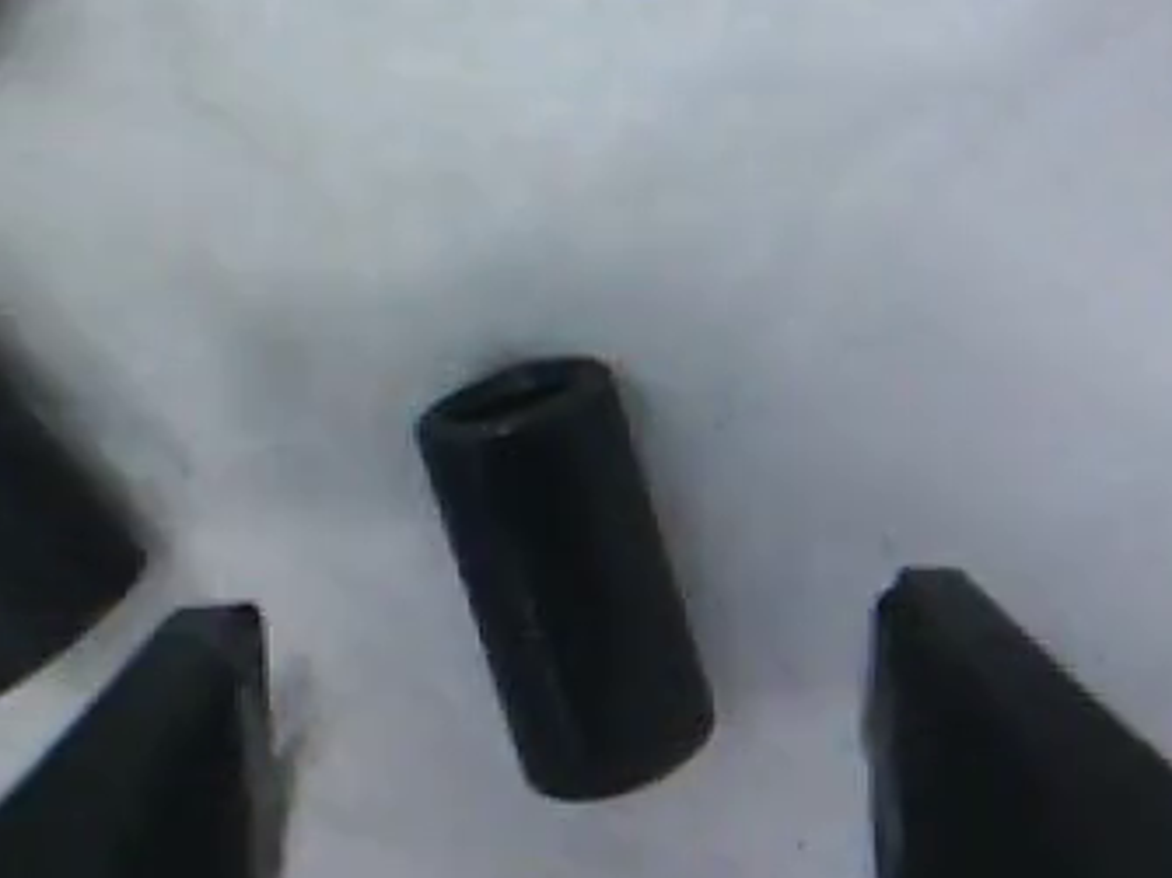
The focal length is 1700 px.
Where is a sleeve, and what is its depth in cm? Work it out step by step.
Position in the image: (561, 571)
Opposite edges: (504, 370), (638, 790)
Span in pixels = sqrt((638 - 504)^2 + (790 - 370)^2) = 441 px
True span: about 3.7 cm
Distance = focal length * true span / span in pixels = 1700 * 3.7 / 441 = 14.3 cm
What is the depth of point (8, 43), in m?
0.146
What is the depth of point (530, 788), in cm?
15.8
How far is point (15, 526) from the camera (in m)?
0.142
